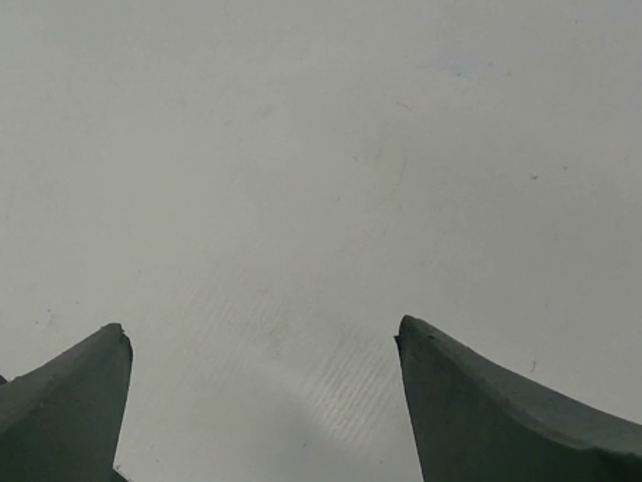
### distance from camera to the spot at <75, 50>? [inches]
15.4 in

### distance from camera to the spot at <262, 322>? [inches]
12.1 in

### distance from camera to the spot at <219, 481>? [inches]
11.2 in

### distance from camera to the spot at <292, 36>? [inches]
14.4 in

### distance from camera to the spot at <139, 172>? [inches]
13.8 in

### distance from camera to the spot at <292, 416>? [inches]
11.4 in

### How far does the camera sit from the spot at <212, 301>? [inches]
12.5 in

